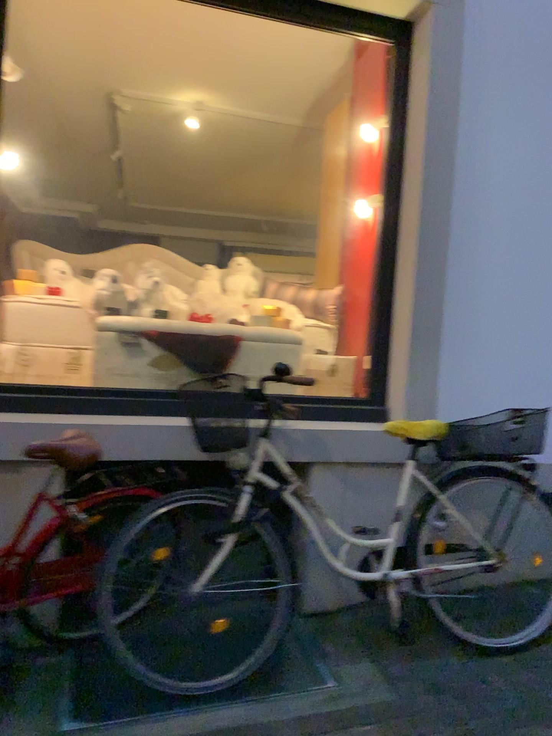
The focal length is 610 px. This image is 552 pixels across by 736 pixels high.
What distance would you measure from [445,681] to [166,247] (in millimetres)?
2056

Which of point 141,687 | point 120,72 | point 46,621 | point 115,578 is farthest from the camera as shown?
point 120,72

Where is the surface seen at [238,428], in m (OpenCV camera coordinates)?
(-0.14, 0.27, 2.37)

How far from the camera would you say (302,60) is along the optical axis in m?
4.17

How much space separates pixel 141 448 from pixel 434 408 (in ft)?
4.46

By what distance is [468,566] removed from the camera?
7.83ft

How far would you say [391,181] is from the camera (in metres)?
2.89

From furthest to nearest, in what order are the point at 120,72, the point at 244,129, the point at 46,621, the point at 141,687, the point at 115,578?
the point at 120,72 > the point at 244,129 > the point at 115,578 > the point at 46,621 > the point at 141,687

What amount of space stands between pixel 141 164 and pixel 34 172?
17.3 inches

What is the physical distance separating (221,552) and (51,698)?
0.81 metres

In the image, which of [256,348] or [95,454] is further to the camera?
[256,348]

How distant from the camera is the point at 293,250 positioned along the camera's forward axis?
2879 mm

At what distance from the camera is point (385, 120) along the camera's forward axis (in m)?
2.91

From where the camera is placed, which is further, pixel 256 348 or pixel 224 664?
pixel 256 348

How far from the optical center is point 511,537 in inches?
99.6

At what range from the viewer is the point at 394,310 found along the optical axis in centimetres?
283

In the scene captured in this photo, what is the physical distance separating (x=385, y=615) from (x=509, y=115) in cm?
239

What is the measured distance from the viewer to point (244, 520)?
273 cm

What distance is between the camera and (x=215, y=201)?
2.77 metres

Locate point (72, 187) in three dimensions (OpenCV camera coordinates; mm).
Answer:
(-862, -735, 2590)

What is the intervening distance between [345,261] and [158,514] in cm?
147

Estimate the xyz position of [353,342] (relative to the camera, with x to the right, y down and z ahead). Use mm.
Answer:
(390, -88, 3020)

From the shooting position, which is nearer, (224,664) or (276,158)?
(224,664)
